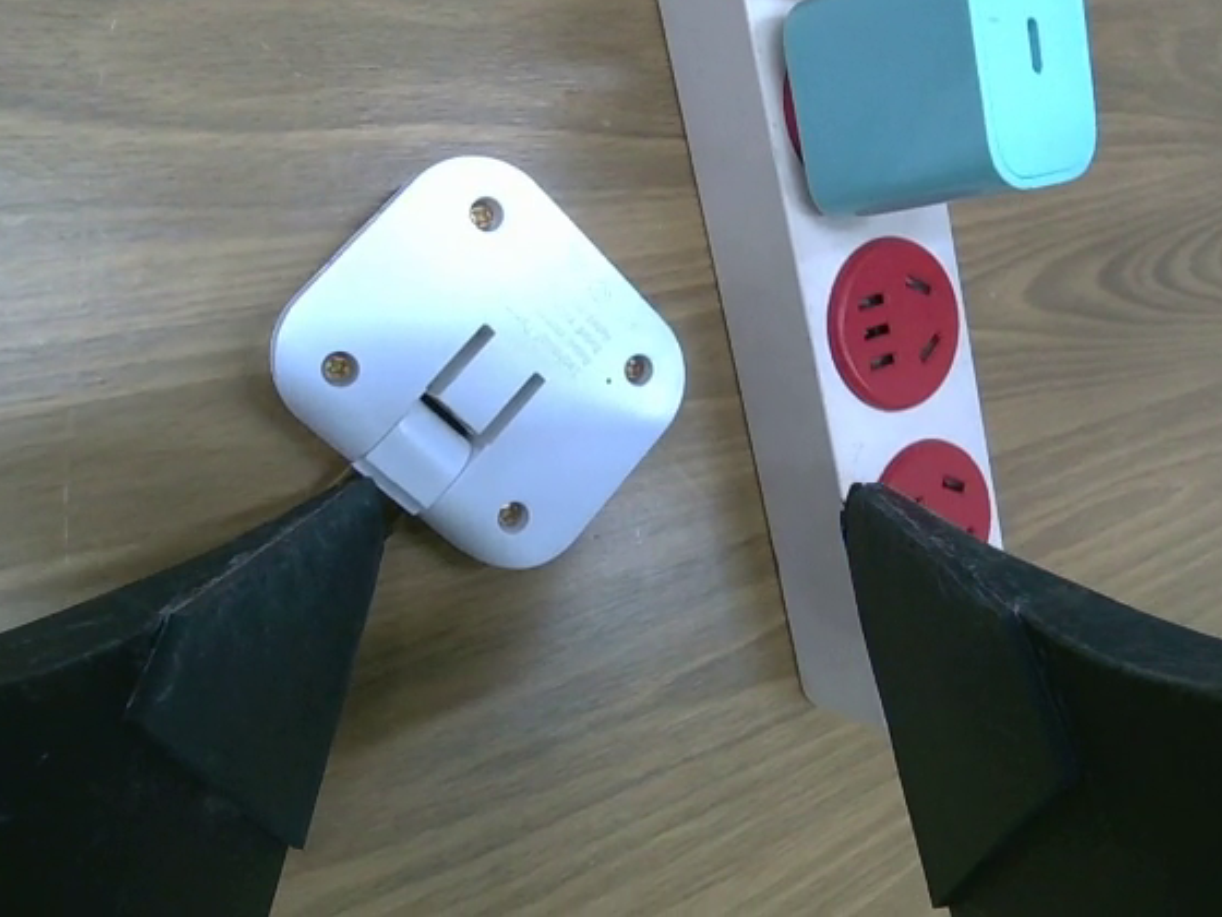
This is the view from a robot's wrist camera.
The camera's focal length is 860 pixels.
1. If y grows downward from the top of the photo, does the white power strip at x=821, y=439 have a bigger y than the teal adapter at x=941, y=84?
yes
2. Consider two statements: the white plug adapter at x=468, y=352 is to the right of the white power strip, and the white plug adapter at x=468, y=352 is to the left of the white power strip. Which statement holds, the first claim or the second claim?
the second claim
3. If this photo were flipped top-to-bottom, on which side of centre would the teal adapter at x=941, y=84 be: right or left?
right
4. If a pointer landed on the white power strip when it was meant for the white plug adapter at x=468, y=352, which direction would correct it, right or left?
left
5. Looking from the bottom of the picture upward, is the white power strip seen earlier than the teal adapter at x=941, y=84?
yes
